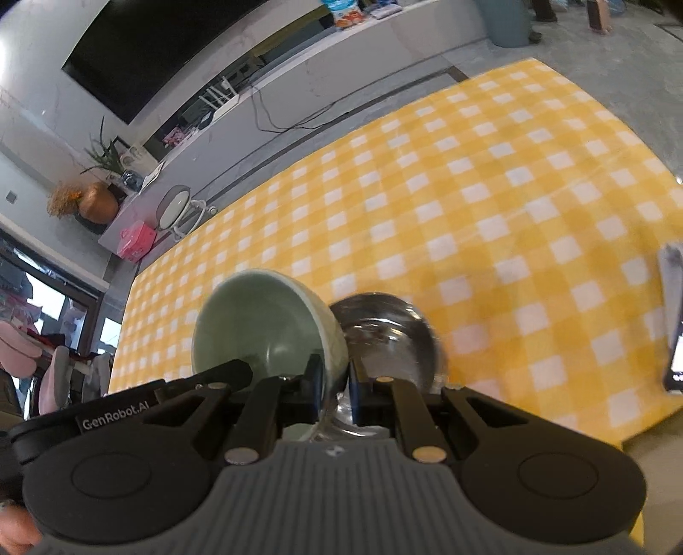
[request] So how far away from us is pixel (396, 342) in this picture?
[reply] 0.22 metres.
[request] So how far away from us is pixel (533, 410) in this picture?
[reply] 0.23 metres.
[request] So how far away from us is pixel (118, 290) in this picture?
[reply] 2.15 metres.
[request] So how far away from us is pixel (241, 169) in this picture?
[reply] 1.72 metres.
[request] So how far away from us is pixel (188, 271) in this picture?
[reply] 0.65 metres.
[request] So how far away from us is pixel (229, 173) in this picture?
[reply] 1.79 metres.
